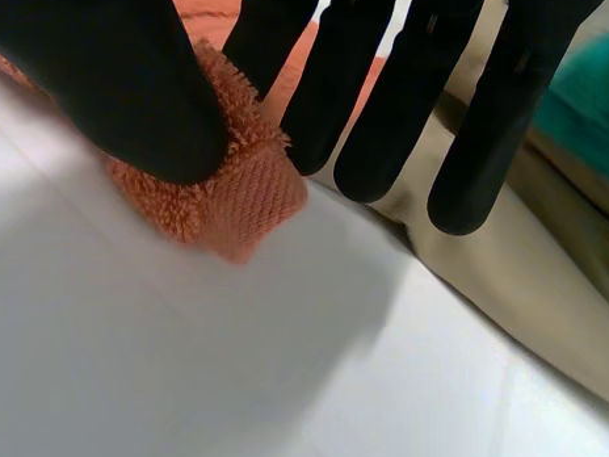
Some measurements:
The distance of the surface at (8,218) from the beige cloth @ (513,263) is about 161 millimeters.
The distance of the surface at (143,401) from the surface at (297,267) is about 58 millimeters.
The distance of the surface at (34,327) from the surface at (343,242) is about 92 millimeters.
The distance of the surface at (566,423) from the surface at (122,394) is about 154 millimeters.
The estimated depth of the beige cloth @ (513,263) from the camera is 188 millimeters.
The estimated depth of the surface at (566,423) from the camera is 182 millimeters.
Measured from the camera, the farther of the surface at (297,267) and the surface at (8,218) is the surface at (297,267).
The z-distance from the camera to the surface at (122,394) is 107 millimeters.
